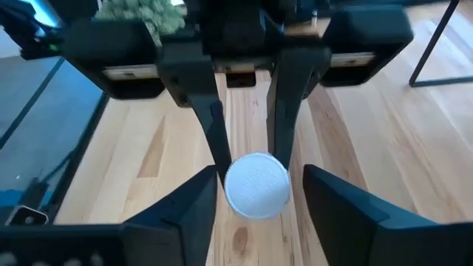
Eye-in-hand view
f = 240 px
distance left right from fingers to the white cap?

0.2 in left

Distance of the white cap from the lens?
(A) 1.5 in
(B) 2.4 in
(C) 3.8 in
(D) 5.9 in

(C) 3.8 in

